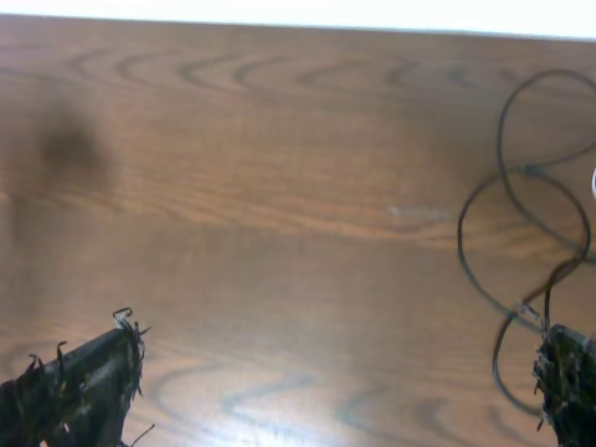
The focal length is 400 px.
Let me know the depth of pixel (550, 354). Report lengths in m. 0.082
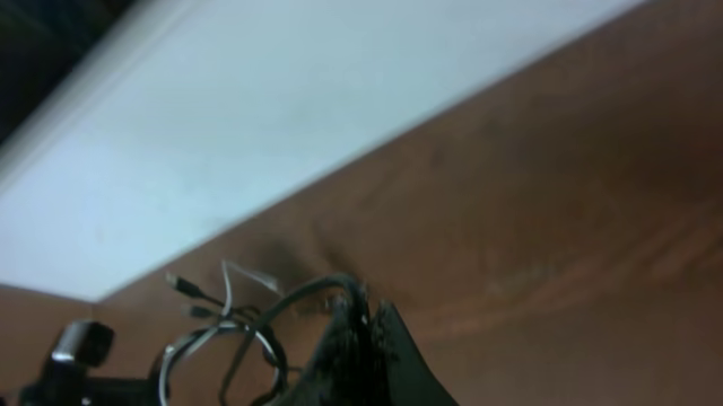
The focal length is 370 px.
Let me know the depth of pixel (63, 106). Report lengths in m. 0.520
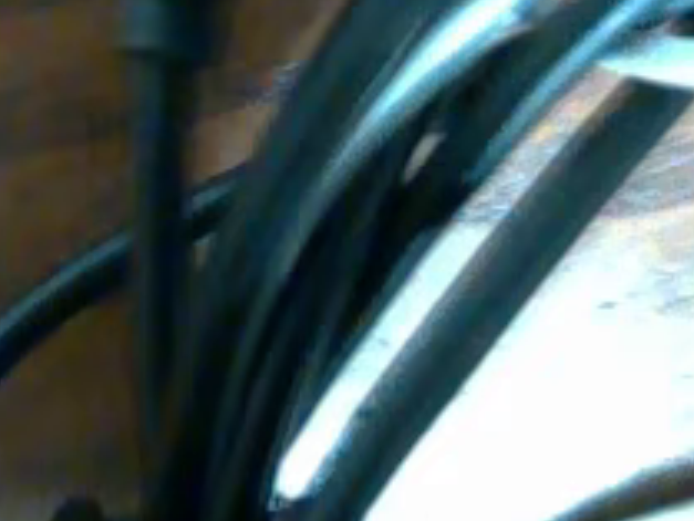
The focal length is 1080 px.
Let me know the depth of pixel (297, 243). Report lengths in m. 0.086
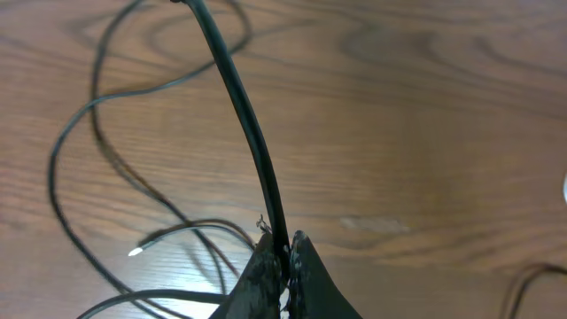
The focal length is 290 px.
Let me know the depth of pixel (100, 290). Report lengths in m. 0.335
